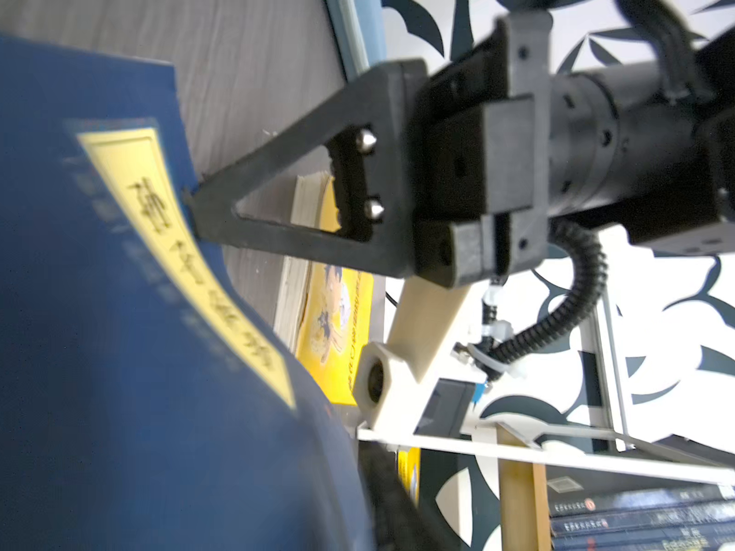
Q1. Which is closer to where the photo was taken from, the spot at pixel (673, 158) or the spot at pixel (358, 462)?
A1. spot at pixel (358, 462)

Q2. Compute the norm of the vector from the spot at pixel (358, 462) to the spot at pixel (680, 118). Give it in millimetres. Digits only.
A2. 165

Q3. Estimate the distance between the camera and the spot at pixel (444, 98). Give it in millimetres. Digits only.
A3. 102

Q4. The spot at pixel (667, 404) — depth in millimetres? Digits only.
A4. 603

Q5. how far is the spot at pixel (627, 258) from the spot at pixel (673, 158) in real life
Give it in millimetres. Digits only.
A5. 645

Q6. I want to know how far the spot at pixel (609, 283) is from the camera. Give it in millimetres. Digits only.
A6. 664

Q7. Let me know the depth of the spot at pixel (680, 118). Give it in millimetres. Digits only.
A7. 136

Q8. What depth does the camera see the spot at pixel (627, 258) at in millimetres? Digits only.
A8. 671

